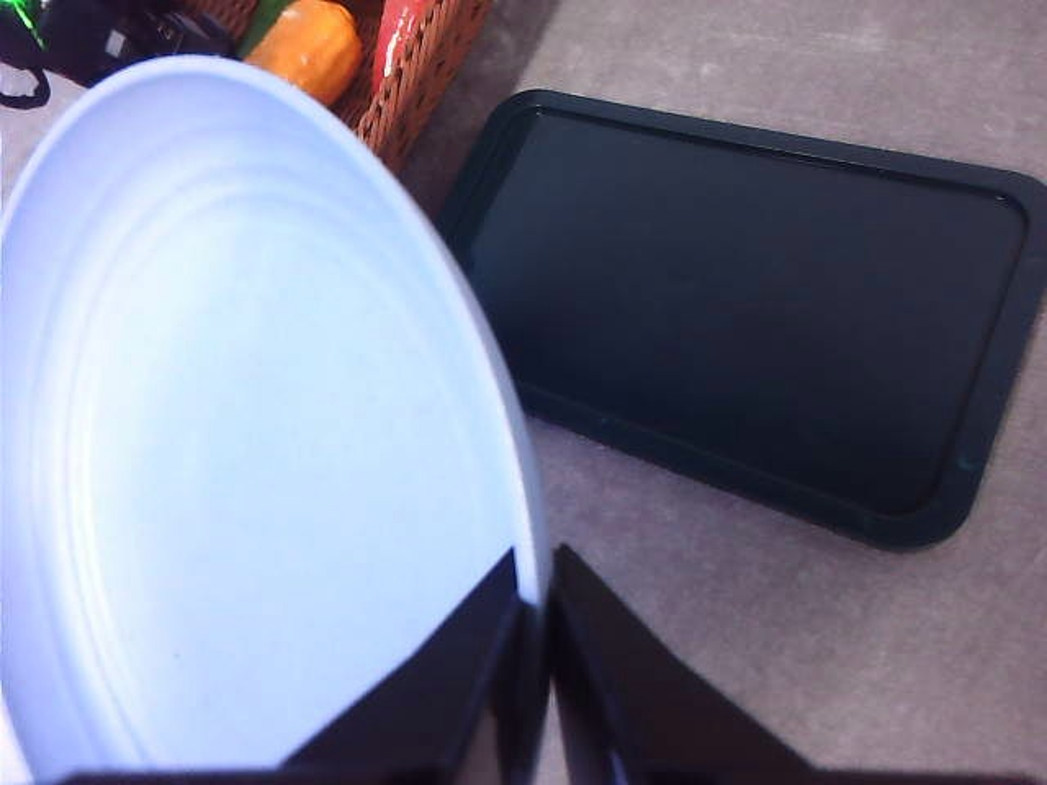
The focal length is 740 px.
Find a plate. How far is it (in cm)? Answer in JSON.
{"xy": [270, 466], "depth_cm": 16.9}
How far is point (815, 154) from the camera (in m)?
0.33
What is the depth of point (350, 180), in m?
0.14
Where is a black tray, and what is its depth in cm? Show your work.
Location: (787, 318)
Opposite edges: (452, 196), (1012, 379)
Span in the image = sqrt((1012 - 452)^2 + (379 - 196)^2) = 589 px
Real span: about 26.7 cm
Depth = focal length * real span / span in the image = 740 * 26.7 / 589 = 33.5 cm
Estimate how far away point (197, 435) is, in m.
0.18
